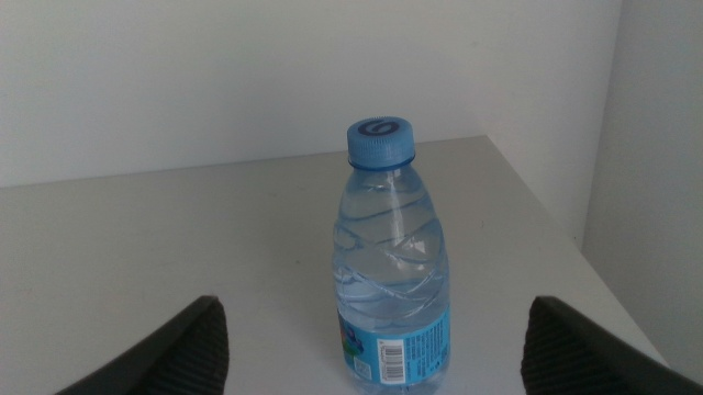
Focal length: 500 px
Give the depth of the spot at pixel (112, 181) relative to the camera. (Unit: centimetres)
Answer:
58.8 centimetres.
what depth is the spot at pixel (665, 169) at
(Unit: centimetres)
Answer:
53.6 centimetres, roughly.
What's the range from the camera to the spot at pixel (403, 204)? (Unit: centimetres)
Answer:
23.7 centimetres or so.
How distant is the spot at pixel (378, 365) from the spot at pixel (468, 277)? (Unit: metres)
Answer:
Around 0.149 metres, point to point.
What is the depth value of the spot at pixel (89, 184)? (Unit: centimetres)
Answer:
About 58.3 centimetres from the camera.
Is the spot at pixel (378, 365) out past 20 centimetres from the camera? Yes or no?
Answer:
yes
